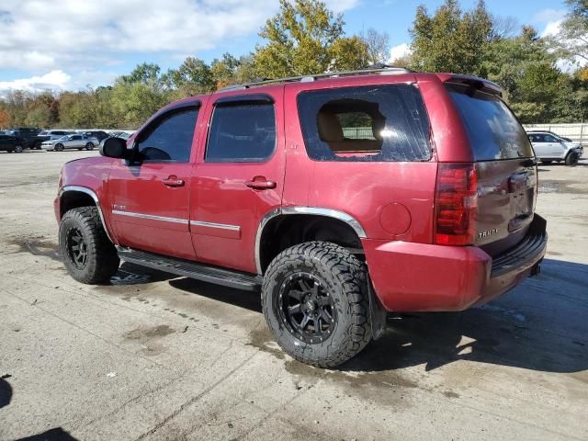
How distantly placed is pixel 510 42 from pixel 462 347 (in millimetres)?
44863

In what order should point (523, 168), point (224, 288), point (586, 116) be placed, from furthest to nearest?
point (586, 116) → point (224, 288) → point (523, 168)

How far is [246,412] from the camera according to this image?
2.77 metres

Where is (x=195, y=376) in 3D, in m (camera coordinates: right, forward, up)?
(-0.65, 3.18, -1.03)

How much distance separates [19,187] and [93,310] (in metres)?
11.8

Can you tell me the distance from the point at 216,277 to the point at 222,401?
44.6 inches

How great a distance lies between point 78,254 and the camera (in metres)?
5.22

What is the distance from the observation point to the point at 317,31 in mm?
38719

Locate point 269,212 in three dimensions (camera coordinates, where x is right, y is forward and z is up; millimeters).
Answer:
(-172, 3396, 55)

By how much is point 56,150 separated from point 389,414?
41.3 meters

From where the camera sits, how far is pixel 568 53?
42.2 meters

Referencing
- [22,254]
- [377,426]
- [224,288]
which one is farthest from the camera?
[22,254]

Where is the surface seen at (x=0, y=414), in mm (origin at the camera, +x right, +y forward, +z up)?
(-1694, 2771, -1121)

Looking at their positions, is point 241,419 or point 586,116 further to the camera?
point 586,116

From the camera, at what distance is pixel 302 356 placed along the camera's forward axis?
129 inches

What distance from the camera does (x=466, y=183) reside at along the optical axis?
270 centimetres

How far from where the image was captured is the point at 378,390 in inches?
118

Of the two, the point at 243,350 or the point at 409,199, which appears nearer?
the point at 409,199

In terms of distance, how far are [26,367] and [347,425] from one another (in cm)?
226

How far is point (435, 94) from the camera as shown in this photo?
9.41 feet

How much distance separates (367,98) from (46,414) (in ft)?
8.94

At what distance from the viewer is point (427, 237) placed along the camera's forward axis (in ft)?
9.08

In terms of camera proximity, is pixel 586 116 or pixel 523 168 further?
pixel 586 116
